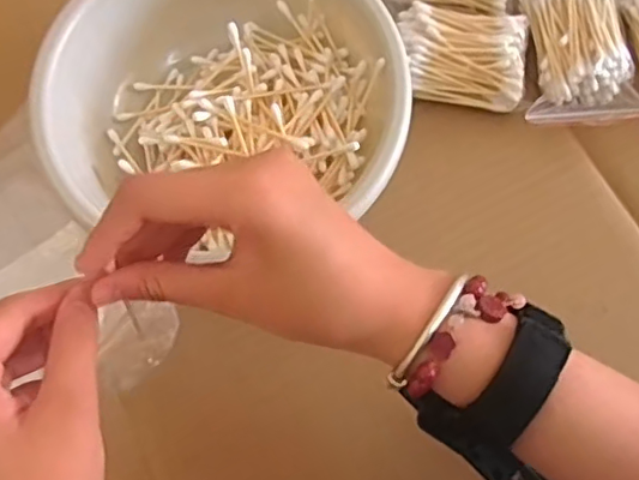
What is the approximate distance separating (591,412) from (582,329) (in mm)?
134

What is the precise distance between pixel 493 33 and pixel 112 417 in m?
0.310

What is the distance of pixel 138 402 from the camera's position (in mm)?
383

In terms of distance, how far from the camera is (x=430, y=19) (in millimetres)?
417

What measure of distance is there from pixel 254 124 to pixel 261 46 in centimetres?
6.3

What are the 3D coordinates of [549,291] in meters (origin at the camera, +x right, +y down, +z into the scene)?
(0.133, 0.030, 0.387)

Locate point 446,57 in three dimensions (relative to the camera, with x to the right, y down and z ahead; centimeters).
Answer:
(7.6, -10.8, 40.9)

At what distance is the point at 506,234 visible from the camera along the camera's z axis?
0.403 metres

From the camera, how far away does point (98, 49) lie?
1.308ft

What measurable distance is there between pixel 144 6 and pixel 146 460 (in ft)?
0.832

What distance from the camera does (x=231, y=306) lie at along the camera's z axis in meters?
0.261

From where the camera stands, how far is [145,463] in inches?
14.60

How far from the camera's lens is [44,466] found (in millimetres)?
224

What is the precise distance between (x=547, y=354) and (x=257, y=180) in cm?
12.6

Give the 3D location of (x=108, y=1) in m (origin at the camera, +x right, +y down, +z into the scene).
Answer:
(-0.115, -0.130, 0.391)

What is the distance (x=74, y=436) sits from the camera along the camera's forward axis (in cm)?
23.7

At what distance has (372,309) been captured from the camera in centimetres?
25.5

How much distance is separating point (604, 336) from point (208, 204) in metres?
0.248
